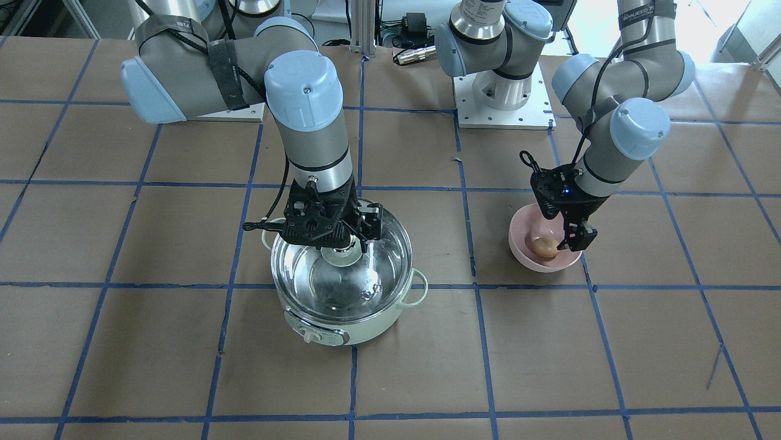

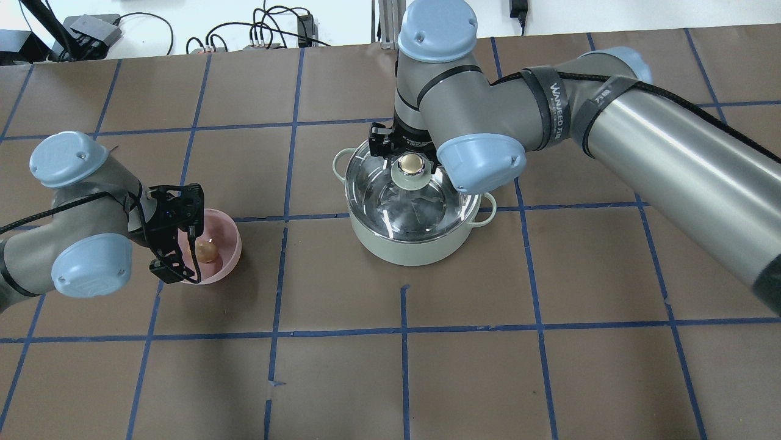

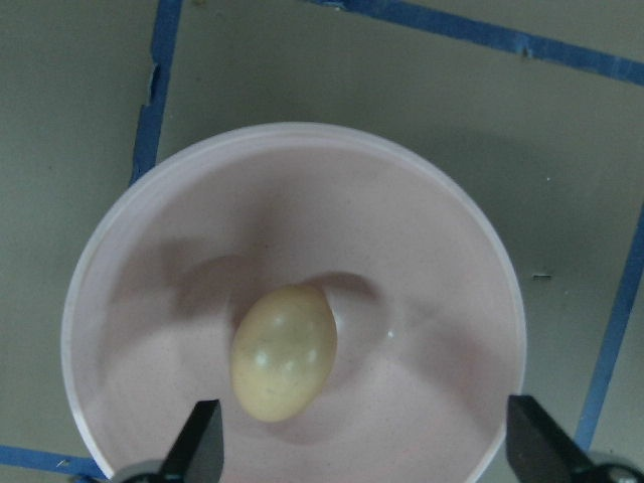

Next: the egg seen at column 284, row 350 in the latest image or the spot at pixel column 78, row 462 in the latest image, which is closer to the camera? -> egg seen at column 284, row 350 in the latest image
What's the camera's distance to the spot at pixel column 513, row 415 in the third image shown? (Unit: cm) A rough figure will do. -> 14
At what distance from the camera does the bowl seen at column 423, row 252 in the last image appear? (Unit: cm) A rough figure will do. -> 19
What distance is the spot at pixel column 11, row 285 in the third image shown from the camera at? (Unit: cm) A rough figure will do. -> 21
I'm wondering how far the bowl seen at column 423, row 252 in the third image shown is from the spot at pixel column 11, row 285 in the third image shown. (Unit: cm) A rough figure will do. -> 18
